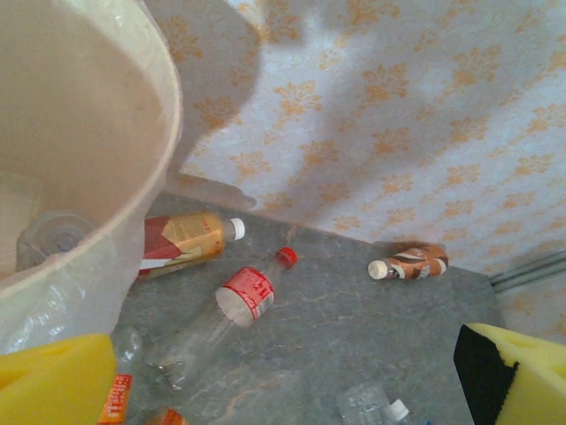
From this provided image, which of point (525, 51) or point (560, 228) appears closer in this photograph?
point (525, 51)

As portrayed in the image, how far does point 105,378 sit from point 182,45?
0.325m

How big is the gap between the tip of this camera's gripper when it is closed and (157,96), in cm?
17.9

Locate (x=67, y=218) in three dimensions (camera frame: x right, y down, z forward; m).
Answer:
(-0.149, 0.003, 0.243)

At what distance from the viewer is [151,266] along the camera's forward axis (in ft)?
1.276

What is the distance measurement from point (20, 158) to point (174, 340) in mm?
239

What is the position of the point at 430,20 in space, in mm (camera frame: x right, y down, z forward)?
(141, -179, 322)

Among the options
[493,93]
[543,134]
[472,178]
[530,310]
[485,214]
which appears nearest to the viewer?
[493,93]

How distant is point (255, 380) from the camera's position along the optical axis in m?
0.439

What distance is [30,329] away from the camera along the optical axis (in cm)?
12.6

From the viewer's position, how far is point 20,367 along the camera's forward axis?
0.237 ft

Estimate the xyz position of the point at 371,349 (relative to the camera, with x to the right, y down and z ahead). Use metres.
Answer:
(0.149, 0.217, 0.553)

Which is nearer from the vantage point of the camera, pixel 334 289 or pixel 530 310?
pixel 334 289

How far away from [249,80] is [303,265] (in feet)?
1.015

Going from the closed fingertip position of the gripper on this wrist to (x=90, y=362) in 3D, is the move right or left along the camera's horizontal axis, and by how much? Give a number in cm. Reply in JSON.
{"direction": "left", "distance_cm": 4.8}

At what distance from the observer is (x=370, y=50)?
345mm

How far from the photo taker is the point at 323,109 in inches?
16.00

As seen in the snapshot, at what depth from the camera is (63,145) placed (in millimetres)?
320

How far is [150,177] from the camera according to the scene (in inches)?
6.29

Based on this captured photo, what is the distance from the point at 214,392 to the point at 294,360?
0.393ft

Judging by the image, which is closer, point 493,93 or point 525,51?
point 525,51

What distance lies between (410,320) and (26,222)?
0.600 m

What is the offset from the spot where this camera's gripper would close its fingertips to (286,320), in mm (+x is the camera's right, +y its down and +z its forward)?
(9, 119, 409)

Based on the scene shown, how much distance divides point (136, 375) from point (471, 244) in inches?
25.34

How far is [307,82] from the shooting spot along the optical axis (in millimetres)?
375

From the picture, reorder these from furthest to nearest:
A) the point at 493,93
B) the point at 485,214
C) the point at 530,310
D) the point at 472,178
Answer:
the point at 530,310, the point at 485,214, the point at 472,178, the point at 493,93

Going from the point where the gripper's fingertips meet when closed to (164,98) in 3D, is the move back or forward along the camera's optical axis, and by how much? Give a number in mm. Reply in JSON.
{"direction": "forward", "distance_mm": 112}
